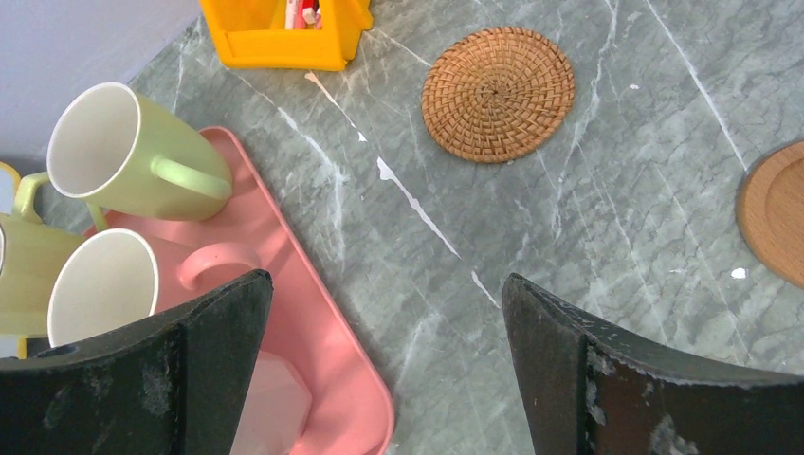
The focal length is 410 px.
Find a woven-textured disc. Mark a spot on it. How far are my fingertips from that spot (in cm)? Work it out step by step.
Where the fingertips would meet: pixel (384, 278), depth ≈ 14.9 cm
Woven-textured disc: pixel (498, 92), depth ≈ 29.1 cm
Forward = object depth - fingertip depth = 29.1 - 14.9 = 14.2 cm
Right of the fingertips ≈ 7.5 cm
Down from the fingertips ≈ -11.5 cm
Distance = √(forward² + right² + down²) = √(14.2² + 7.5² + (-11.5)²) = 19.8 cm
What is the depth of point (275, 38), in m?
0.318
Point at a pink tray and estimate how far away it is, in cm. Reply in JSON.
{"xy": [311, 338], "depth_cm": 29.2}
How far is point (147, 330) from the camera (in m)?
0.088
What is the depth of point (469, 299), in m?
0.268
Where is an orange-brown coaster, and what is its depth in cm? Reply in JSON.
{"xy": [772, 191], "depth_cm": 22.5}
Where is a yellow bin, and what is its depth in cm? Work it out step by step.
Position in the image: (255, 45)
Edge pixels: (211, 35), (359, 35)
Span in pixels = 359 - 211 = 148 px
Physical span ≈ 12.2 cm
Distance from the camera = focal length · physical span / span in pixels = 410 · 12.2 / 148 = 33.8 cm
